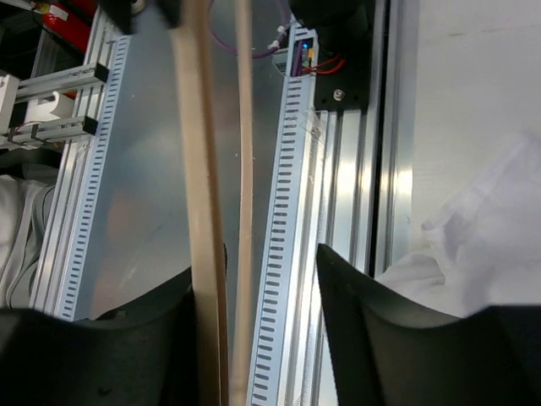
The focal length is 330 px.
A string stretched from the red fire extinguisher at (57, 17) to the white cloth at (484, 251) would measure 222.4 centimeters.
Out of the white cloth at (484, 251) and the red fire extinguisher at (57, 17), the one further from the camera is the red fire extinguisher.
